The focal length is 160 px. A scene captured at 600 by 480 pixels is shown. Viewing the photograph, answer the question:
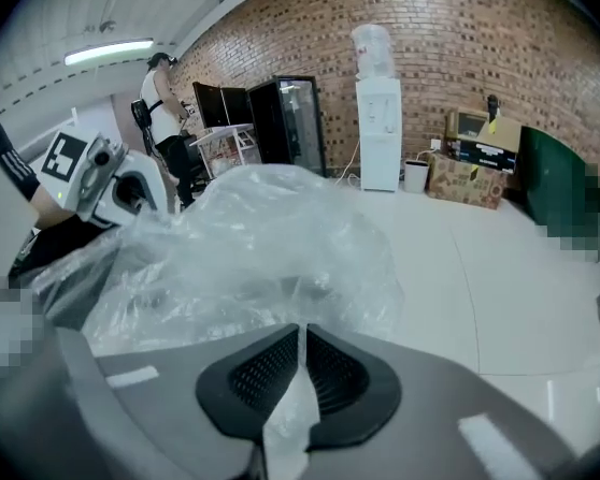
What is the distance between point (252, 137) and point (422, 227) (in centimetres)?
193.7

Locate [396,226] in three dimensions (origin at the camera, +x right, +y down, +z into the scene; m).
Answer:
(0.533, -0.080, 0.821)

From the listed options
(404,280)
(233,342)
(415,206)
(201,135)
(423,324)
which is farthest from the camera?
(201,135)

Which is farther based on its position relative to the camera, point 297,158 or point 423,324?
point 297,158

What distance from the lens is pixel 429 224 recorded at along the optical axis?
0.77m

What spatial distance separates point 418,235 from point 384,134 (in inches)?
30.49

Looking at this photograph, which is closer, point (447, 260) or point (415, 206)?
point (447, 260)

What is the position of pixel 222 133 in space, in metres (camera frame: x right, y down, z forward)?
(-0.872, -1.193, 1.545)

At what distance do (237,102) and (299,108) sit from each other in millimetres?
847

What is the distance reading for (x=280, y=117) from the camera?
4.234ft

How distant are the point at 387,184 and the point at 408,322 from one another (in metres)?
1.11

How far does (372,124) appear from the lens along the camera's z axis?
96.7 centimetres

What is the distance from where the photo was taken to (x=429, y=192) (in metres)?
1.03

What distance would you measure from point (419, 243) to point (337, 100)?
4.998ft

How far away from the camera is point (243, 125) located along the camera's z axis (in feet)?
5.03

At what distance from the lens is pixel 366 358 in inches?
2.41

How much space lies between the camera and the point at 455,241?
0.63m

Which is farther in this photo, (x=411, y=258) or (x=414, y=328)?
(x=411, y=258)

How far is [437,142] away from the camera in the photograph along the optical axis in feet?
3.47

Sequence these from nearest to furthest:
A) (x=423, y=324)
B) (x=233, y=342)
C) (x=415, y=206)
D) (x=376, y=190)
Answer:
(x=233, y=342) < (x=423, y=324) < (x=415, y=206) < (x=376, y=190)

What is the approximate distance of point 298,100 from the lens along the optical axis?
4.060 ft

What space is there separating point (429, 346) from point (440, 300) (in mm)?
180

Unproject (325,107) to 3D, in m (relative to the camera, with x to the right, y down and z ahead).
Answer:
(0.247, -1.342, 1.380)
